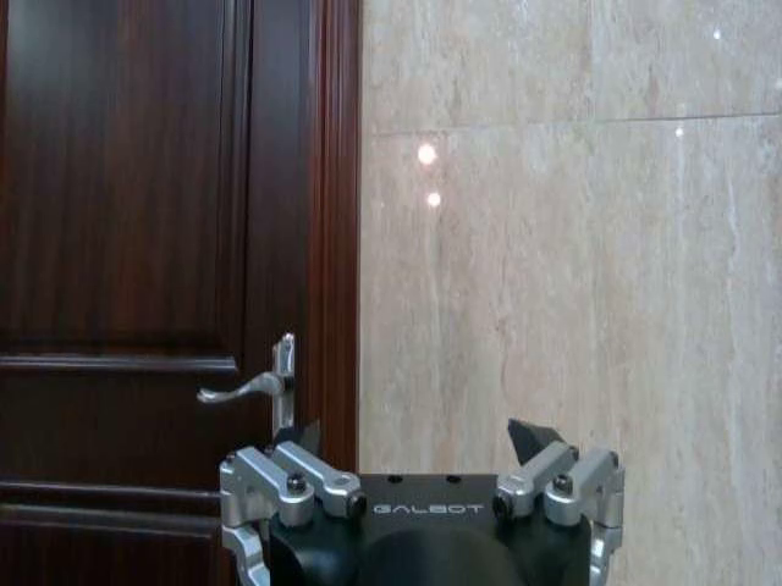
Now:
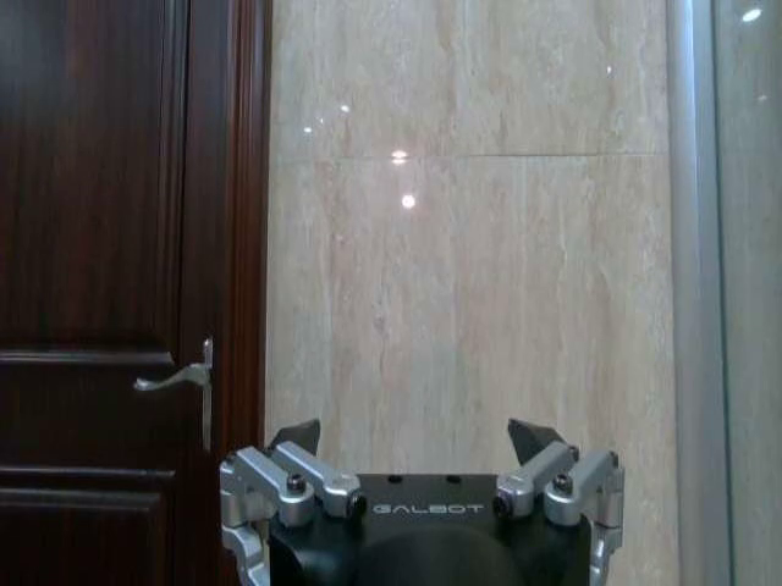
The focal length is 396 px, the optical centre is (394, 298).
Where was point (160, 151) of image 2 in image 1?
[221, 129]
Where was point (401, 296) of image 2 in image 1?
[527, 292]
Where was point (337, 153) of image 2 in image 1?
[445, 120]
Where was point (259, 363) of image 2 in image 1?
[356, 374]
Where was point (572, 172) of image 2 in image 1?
[744, 137]
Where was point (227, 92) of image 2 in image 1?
[310, 50]
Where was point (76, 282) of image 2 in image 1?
[127, 278]
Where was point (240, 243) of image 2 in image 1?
[329, 229]
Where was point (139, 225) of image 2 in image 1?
[198, 212]
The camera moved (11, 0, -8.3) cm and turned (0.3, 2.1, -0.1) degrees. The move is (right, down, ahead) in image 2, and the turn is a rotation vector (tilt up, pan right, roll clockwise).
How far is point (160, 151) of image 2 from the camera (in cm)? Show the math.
Same point in image 1: (221, 129)
Lens distortion: small, but non-square pixels can throw off triangulation
Estimated depth ≈ 61.9 cm
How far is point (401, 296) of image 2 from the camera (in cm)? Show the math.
Same point in image 1: (527, 292)
Lens distortion: small
With the camera's turn undone = (527, 292) rotated by (-0.3, -2.1, 0.1) degrees = (511, 294)
Parallax in x = 511 - 401 = 110 px
Pixels from centre = 511 - 394 = 117 px
Depth = (focal length · move right - pixels from centre · move ahead) / parallax = (396 · 11 - 117 · (-8.3)) / 110 = (4356 - (-971.1)) / 110 = 5327.1 / 110 = 48.4 cm
